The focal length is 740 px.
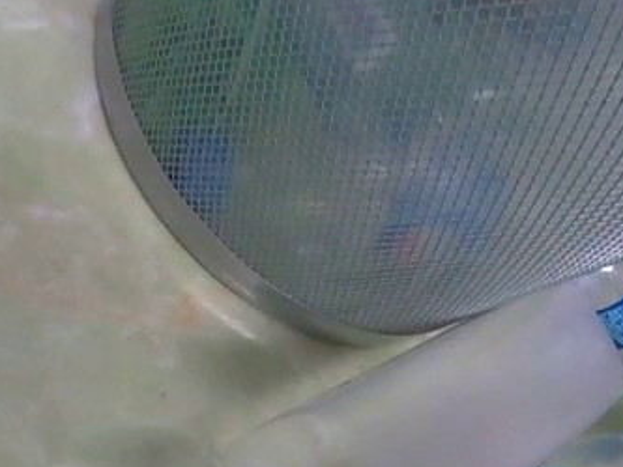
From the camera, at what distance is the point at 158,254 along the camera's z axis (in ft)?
0.86

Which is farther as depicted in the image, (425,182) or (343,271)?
(343,271)

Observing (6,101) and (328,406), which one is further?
(6,101)

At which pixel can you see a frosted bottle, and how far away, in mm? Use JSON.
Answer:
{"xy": [446, 441], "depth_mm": 231}

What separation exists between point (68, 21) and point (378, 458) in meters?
0.20

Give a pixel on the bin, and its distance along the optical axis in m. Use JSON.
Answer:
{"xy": [464, 86], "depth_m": 0.194}

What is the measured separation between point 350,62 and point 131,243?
102 mm

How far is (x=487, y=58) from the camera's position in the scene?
18.7 cm

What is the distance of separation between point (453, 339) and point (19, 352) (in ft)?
0.49

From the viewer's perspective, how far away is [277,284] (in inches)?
10.50

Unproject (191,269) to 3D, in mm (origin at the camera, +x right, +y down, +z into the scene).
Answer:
(-44, 13, 268)

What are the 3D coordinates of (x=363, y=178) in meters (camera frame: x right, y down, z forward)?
(0.015, -0.016, 0.223)

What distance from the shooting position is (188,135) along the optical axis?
246 mm

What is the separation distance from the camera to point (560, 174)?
20.7 centimetres

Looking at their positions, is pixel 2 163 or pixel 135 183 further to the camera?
pixel 135 183

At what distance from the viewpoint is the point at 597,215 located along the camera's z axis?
0.22m

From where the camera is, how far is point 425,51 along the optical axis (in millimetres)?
192

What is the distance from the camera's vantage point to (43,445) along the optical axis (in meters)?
0.20

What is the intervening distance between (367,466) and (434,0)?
0.12 metres
